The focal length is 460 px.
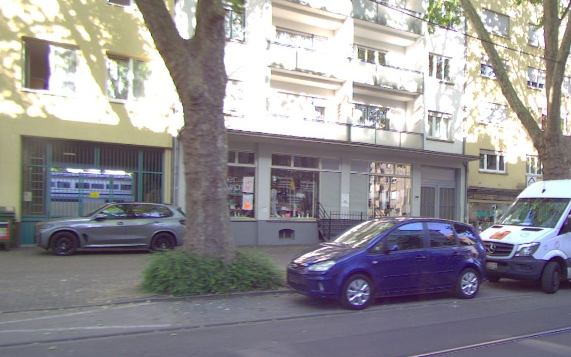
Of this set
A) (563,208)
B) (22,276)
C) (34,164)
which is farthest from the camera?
(34,164)

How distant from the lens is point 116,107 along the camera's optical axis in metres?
19.2

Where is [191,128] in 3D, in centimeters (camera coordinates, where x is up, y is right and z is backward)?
(91, -180, -942)

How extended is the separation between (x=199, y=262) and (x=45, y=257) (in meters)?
7.36

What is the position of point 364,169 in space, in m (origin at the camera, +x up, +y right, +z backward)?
(0.45, 4.01, -23.31)

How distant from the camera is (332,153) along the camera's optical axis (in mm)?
22697

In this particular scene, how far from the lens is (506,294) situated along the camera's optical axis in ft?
29.9

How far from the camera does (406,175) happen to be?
24572 mm

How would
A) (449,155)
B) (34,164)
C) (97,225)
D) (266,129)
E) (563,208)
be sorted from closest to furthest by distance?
(563,208) < (97,225) < (266,129) < (34,164) < (449,155)

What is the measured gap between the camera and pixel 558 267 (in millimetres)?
9878

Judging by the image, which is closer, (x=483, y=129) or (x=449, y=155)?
(x=449, y=155)

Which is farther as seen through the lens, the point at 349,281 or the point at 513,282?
the point at 513,282

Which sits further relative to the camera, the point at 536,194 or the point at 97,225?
the point at 97,225

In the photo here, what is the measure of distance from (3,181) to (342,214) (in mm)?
13716

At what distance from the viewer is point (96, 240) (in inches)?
624

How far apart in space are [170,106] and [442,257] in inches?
574

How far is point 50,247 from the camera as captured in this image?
50.5 feet

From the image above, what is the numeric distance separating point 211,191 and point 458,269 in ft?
16.9

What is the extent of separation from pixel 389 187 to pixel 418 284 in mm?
18538

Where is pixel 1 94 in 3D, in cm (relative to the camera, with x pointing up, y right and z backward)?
(278, -989, -1793)

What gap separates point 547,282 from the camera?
957 cm

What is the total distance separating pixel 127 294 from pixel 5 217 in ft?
34.2

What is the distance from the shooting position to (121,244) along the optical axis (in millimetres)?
16238
